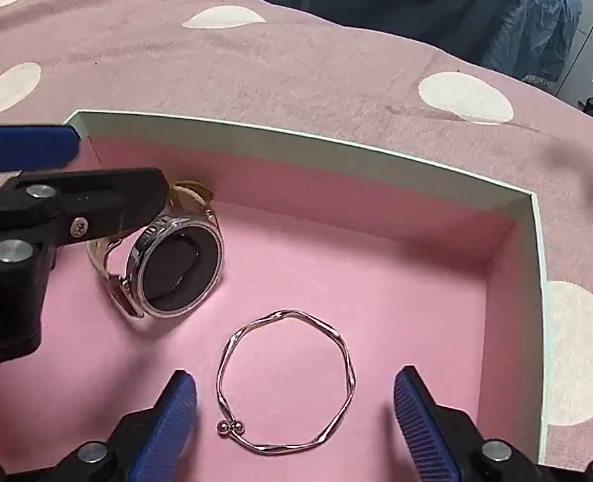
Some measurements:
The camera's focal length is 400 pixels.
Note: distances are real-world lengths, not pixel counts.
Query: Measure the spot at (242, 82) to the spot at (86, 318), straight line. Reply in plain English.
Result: Around 165 millimetres, point to point.
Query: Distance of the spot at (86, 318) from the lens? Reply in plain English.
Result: I'd estimate 148 millimetres.
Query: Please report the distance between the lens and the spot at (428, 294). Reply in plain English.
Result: Roughly 156 millimetres from the viewpoint.
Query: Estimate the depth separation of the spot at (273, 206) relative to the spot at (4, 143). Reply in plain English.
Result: Around 63 millimetres deeper.
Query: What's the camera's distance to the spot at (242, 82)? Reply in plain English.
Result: The camera is 233 millimetres from the spot at (242, 82).
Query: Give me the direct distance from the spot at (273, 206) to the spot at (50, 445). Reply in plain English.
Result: Looks like 138 millimetres.
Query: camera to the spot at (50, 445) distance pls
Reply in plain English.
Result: I'd say 115 millimetres.
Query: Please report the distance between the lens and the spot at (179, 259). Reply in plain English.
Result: Approximately 139 millimetres.
